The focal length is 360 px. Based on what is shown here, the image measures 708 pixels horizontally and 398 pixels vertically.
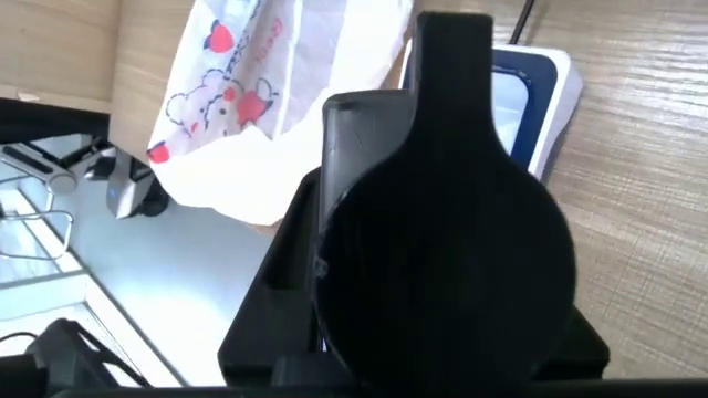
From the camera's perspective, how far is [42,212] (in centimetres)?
279.5

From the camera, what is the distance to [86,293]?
2.582 meters

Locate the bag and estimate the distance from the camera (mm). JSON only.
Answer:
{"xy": [254, 90], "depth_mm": 396}

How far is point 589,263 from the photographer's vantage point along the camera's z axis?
0.227m

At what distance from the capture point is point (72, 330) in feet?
1.620

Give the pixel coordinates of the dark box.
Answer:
(363, 135)

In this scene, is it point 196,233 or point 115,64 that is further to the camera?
point 196,233

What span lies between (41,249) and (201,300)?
2076 mm

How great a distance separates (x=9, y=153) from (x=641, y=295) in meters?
2.083

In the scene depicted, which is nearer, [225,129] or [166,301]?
[225,129]

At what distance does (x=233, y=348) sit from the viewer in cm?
6.9

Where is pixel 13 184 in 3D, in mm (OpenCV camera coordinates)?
(-2839, -107, 2957)

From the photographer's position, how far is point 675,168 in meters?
0.203

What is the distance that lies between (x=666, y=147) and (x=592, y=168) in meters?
0.037

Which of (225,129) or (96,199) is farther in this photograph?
(96,199)

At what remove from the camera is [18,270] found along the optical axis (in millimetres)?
2652

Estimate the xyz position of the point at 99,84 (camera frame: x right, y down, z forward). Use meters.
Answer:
(-0.437, -0.192, 0.607)

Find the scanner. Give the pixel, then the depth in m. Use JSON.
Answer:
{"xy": [535, 76], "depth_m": 0.180}

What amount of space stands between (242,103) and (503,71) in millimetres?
301

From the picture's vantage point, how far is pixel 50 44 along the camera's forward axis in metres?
0.541
